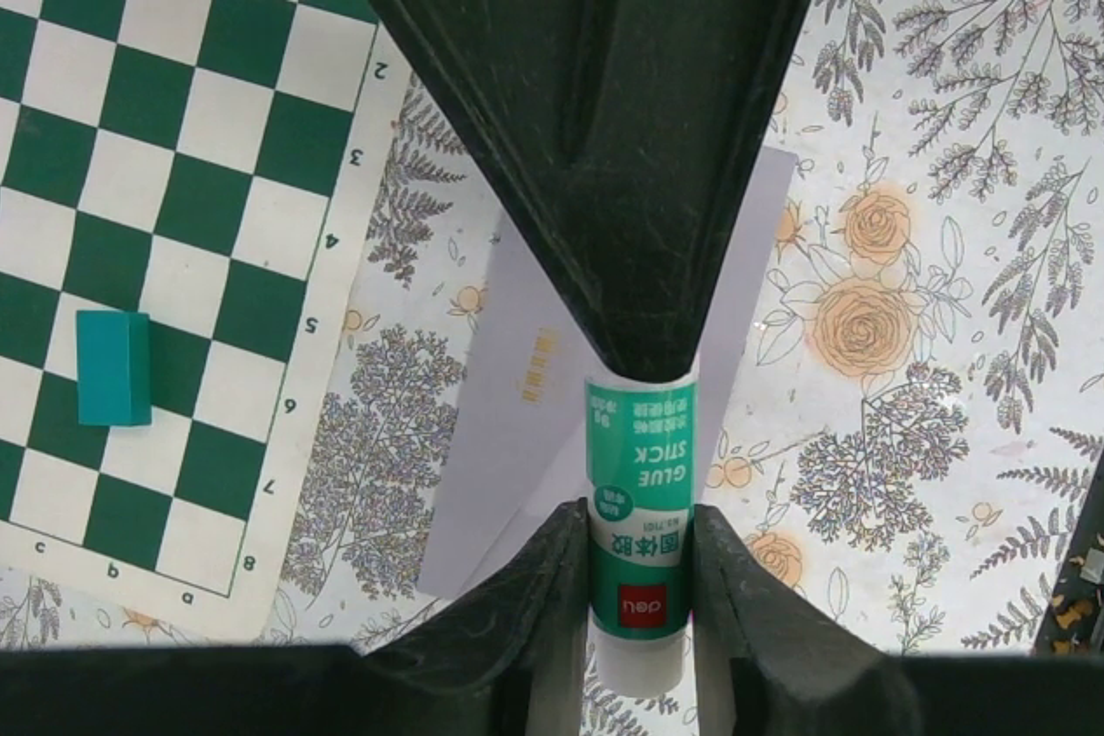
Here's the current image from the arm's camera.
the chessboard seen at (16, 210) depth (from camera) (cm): 33.1
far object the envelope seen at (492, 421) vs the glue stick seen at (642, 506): envelope
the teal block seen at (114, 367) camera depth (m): 0.319
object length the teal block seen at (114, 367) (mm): 50
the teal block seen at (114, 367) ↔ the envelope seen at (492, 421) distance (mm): 165
